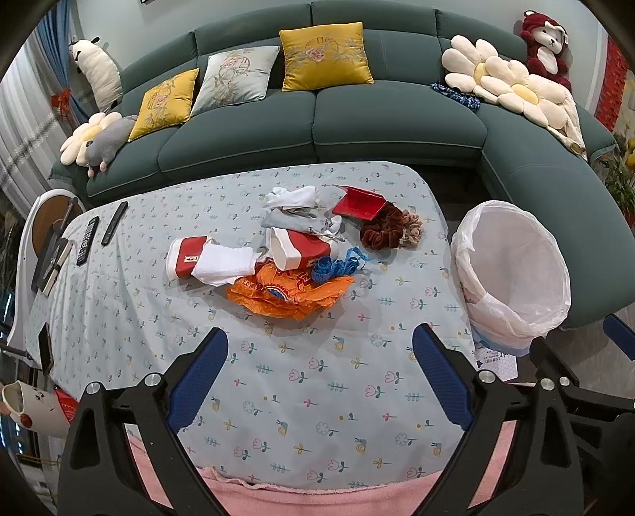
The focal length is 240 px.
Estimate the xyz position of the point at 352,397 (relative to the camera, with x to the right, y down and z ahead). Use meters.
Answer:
(0.042, 0.170, 0.263)

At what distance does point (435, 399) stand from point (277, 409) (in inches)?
7.85

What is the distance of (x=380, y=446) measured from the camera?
22.1cm

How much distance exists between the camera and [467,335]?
28.2 cm

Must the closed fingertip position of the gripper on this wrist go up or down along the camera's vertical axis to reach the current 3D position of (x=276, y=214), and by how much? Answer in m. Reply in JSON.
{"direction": "up", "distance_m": 0.106}

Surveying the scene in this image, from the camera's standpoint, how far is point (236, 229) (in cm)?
44.1

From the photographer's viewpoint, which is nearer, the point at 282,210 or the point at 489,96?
the point at 282,210

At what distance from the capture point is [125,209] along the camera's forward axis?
547mm

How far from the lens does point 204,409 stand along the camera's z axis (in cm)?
26.2

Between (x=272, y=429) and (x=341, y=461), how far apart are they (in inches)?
3.70

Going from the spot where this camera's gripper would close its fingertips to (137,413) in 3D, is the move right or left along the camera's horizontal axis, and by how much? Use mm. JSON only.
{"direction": "left", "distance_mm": 59}

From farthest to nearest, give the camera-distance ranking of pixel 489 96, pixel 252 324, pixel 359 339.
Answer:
1. pixel 489 96
2. pixel 252 324
3. pixel 359 339

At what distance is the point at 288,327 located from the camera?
324mm

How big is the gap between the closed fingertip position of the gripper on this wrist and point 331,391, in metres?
0.19

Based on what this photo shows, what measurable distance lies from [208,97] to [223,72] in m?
0.15

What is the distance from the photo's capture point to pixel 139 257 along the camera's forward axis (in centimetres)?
43.3

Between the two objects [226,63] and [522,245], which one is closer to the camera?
[522,245]

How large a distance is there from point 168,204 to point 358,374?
561mm

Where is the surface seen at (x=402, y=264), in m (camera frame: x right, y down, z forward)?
(0.129, 0.010, 0.359)

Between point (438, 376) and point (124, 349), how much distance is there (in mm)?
475

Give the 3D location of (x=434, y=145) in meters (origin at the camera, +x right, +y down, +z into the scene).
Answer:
(0.440, -0.424, 0.782)

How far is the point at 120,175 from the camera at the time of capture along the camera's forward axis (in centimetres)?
89.3

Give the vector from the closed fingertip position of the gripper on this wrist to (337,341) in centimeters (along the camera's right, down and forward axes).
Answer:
(2.5, 7.5, 17.5)

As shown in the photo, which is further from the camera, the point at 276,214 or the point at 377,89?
the point at 377,89

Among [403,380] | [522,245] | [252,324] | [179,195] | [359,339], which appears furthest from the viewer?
[179,195]

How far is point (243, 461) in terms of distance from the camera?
8.67 inches

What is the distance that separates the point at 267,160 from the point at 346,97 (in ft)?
1.38
